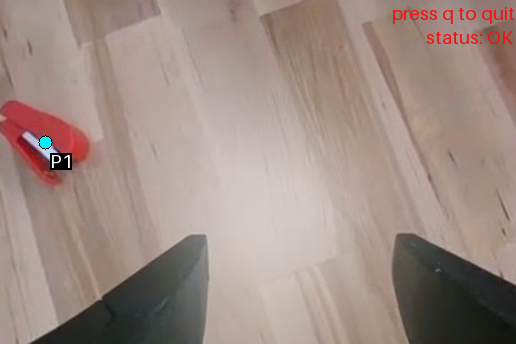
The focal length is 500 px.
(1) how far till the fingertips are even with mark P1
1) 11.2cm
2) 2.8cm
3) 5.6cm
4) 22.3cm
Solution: 1)
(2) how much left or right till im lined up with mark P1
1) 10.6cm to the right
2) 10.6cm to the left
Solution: 2)
